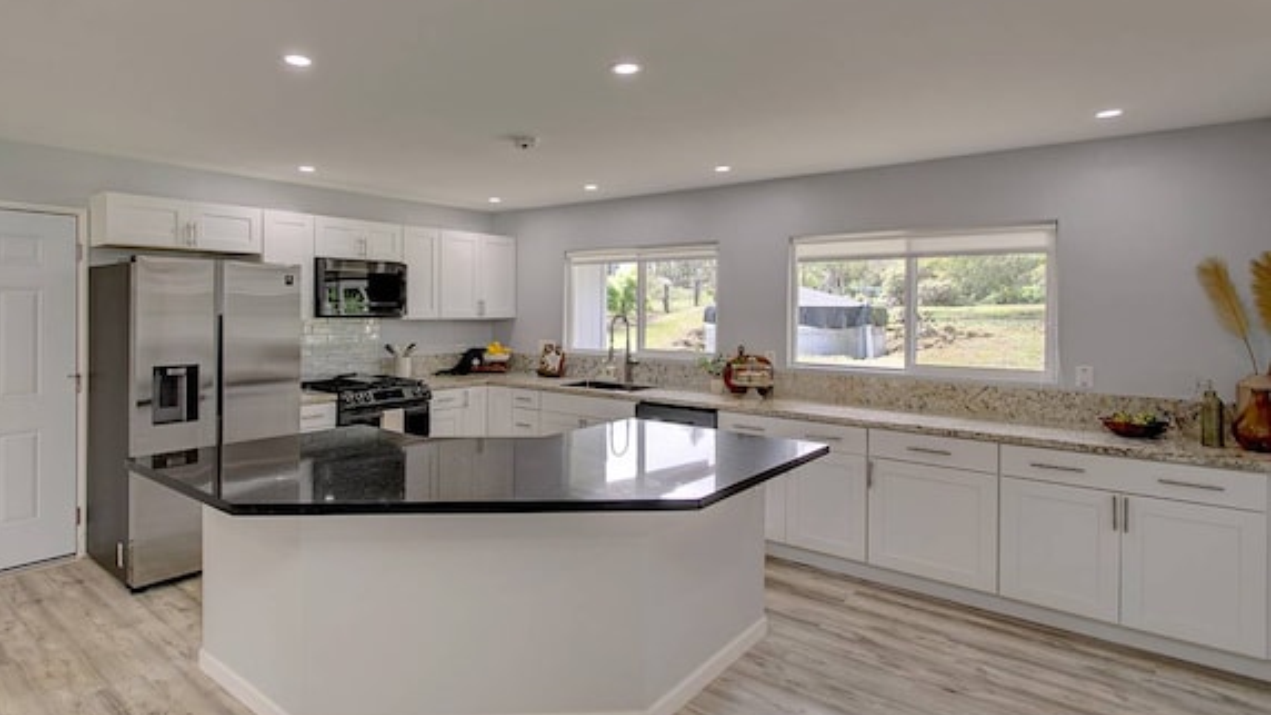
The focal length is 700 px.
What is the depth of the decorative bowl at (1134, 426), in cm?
324.6
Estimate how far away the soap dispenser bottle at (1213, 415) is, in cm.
309.6
